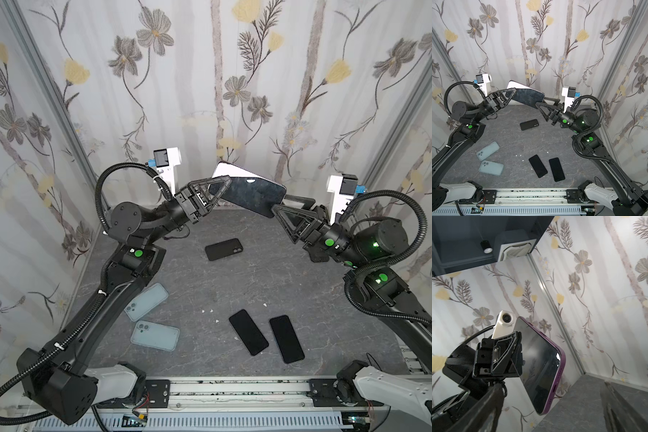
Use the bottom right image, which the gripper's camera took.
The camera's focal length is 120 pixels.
tool tip to the phone at pixel (538,366)	60 millimetres.
